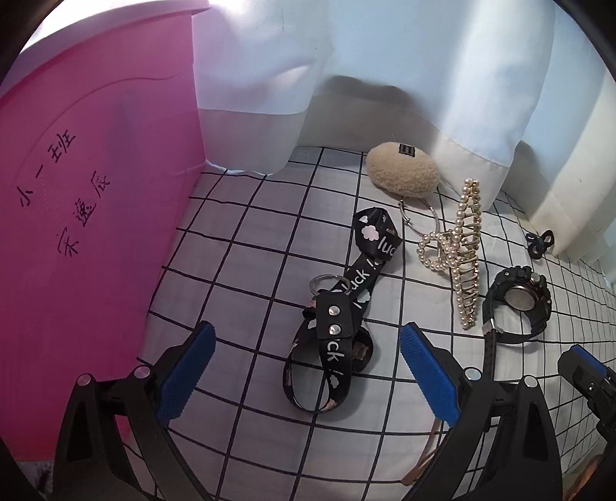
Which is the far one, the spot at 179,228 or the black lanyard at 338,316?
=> Seen from the camera, of the spot at 179,228 and the black lanyard at 338,316 the further one is the spot at 179,228.
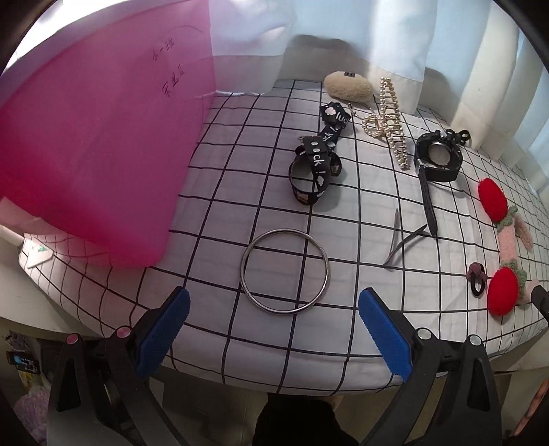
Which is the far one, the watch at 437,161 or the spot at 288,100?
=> Seen from the camera, of the watch at 437,161 and the spot at 288,100 the further one is the spot at 288,100.
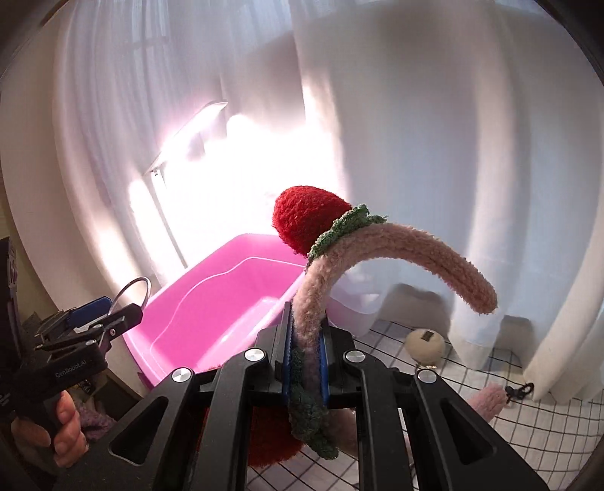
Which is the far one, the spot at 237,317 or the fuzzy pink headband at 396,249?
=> Seen from the camera, of the spot at 237,317 and the fuzzy pink headband at 396,249 the further one is the spot at 237,317.
